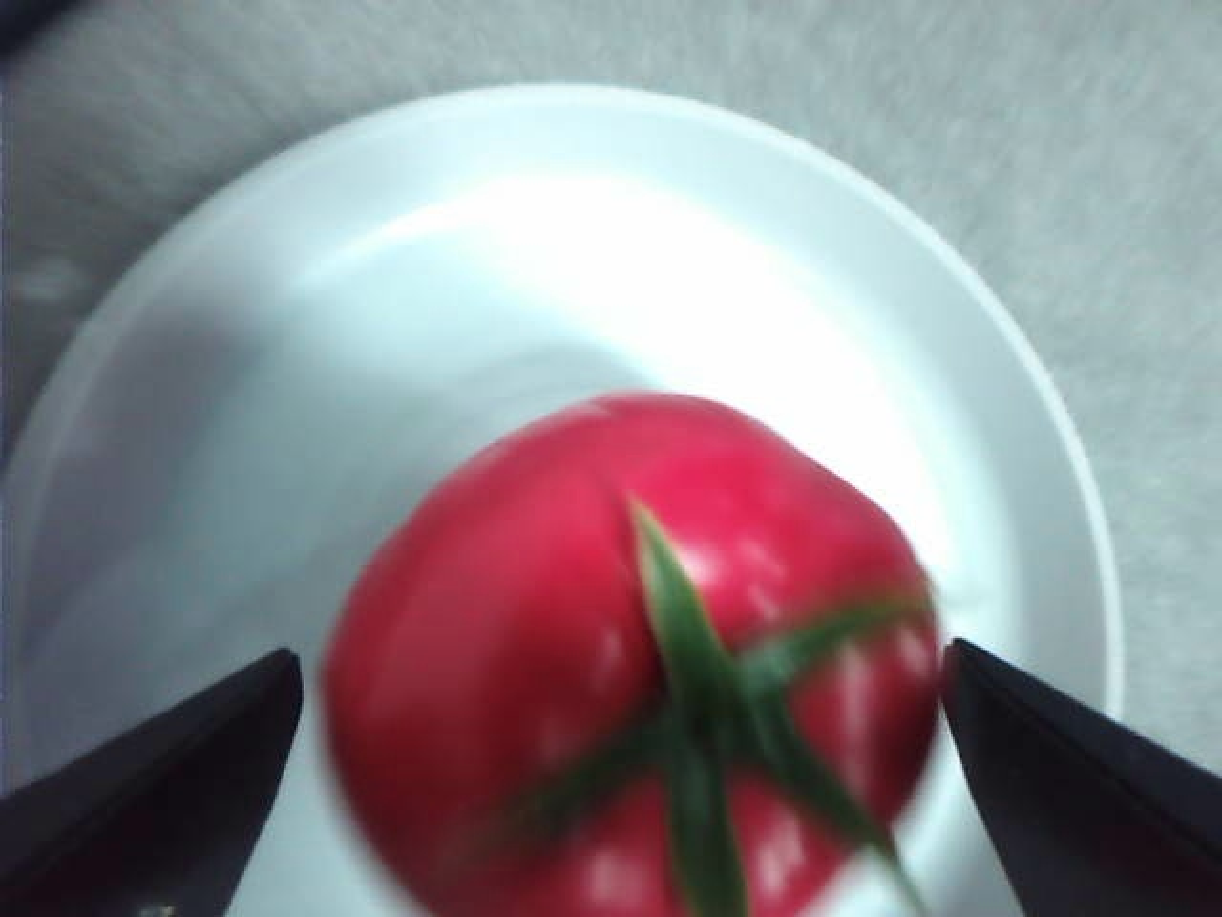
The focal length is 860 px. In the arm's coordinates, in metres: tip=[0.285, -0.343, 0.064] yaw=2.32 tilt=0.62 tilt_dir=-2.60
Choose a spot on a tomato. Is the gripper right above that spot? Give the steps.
Tomato: pixel (493, 654)
Spot straight below the gripper: (632, 667)
Error right in the picture ≈ -0.019 m
Error up in the picture ≈ 0.001 m
Picture right, in the arm's axes = (cos(yaw), sin(yaw)) = (cos(2.32), sin(2.32)) = (-0.681, 0.732)
Picture up, in the arm's axes = (-sin(yaw), cos(yaw)) = (-0.732, -0.681)
Move = error right × picture right + error up × picture up = -0.019 × (-0.681, 0.732) + 0.001 × (-0.732, -0.681) = (0.012, -0.015) m
New position = tip + move = (0.285, -0.343) + (0.012, -0.015) = (0.297, -0.358) m
Distance to move = √(0.012² + (-0.015)²) = 0.019 m
Lined up (within 0.02 m)? 0.019 < 0.02, so yes
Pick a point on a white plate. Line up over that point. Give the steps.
White plate: pixel (455, 266)
Spot straight below the gripper: (632, 667)
Error right in the picture ≈ -0.030 m
Error up in the picture ≈ 0.074 m
Picture right, in the arm's axes = (cos(yaw), sin(yaw)) = (cos(2.32), sin(2.32)) = (-0.681, 0.732)
Picture up, in the arm's axes = (-sin(yaw), cos(yaw)) = (-0.732, -0.681)
Move = error right × picture right + error up × picture up = -0.030 × (-0.681, 0.732) + 0.074 × (-0.732, -0.681) = (-0.034, -0.072) m
New position = tip + move = (0.285, -0.343) + (-0.034, -0.072) = (0.251, -0.415) m
Distance to move = √((-0.034)² + (-0.072)²) = 0.080 m
Already lined up (within 0.02 m)? 0.080 ≥ 0.02, so no
